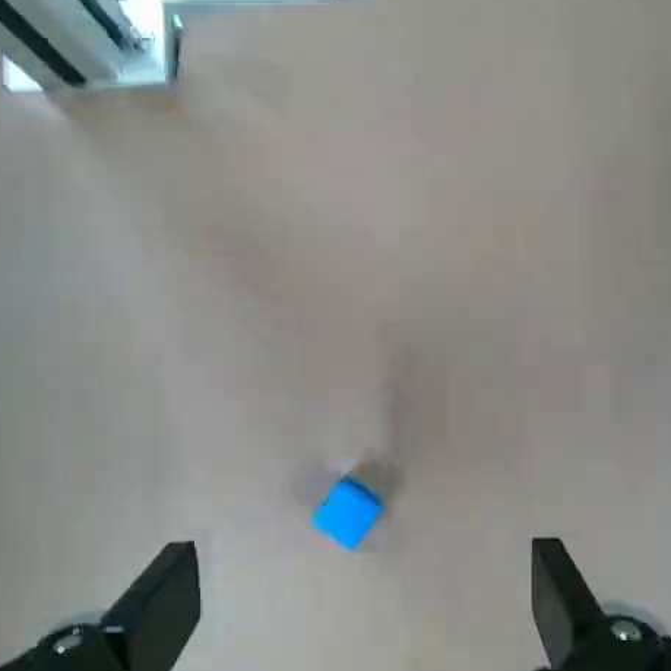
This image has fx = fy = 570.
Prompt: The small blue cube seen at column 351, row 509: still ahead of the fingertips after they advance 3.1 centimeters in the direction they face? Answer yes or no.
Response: Yes.

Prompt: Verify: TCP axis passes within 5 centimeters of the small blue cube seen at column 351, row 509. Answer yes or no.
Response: Yes.

